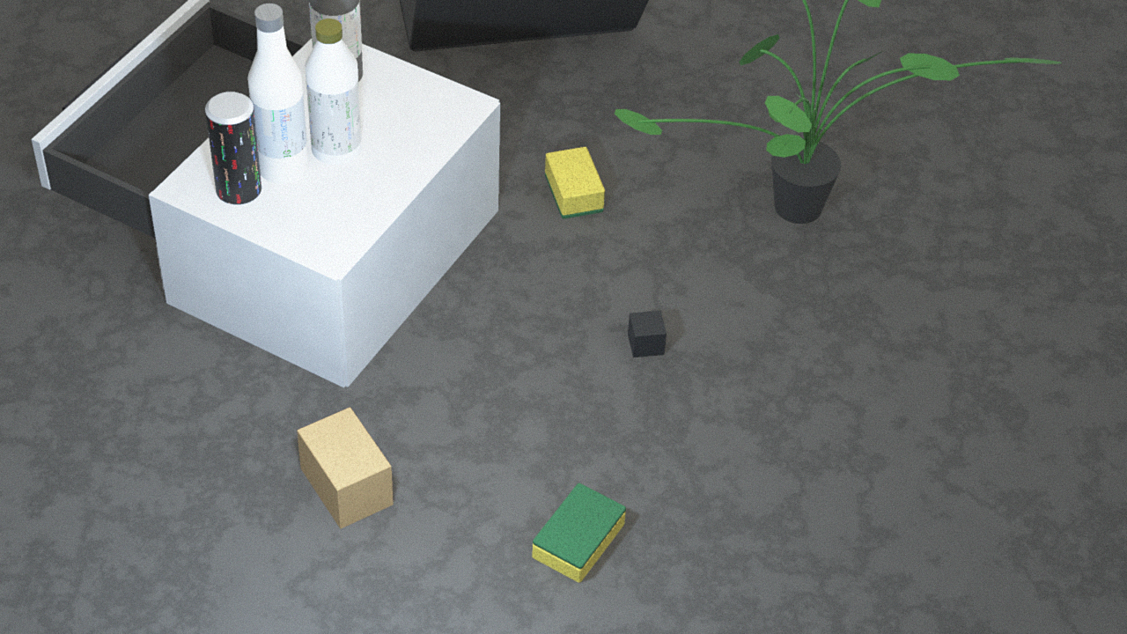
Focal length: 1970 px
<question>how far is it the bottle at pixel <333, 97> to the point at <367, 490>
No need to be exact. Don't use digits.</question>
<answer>Forty-five centimetres</answer>
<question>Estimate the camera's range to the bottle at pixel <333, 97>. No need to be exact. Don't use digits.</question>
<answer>Two hundred twenty-four centimetres</answer>
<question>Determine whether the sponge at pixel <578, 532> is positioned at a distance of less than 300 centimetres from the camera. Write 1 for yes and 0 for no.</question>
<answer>1</answer>
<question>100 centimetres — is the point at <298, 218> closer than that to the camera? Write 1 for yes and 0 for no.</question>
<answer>0</answer>
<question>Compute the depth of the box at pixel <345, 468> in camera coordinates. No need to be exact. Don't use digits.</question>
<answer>Two hundred sixteen centimetres</answer>
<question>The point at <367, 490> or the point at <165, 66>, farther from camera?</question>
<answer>The point at <165, 66></answer>
